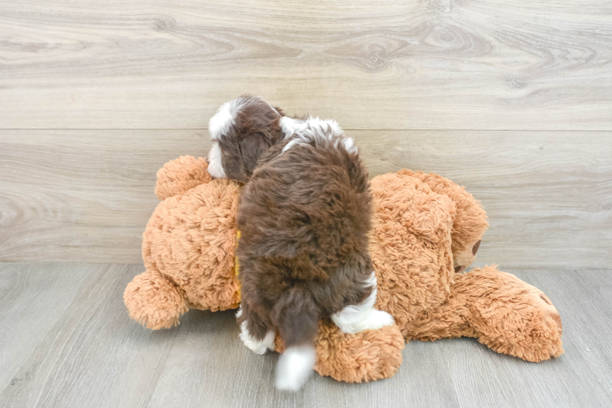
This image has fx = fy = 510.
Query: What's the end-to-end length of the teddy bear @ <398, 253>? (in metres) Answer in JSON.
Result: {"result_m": 0.485}
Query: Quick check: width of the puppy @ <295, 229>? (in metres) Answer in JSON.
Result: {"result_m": 0.135}
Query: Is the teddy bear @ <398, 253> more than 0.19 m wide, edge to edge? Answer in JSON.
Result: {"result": true}
